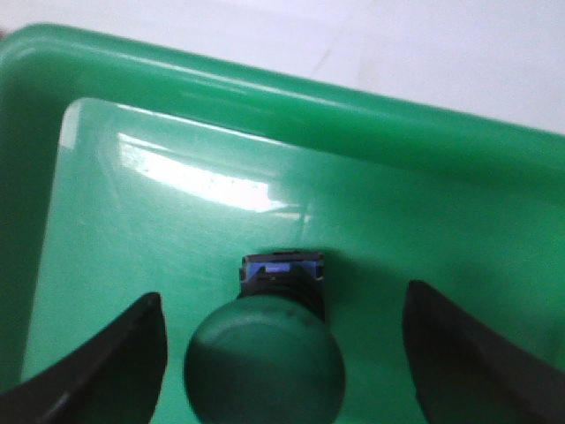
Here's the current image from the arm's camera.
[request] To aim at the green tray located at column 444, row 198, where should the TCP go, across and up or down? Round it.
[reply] Centering the claw on the green tray means moving it 6 cm right and 1 cm up.
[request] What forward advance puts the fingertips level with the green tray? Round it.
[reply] In the gripper's forward direction, the gap from the tips to the green tray measures 6 cm.
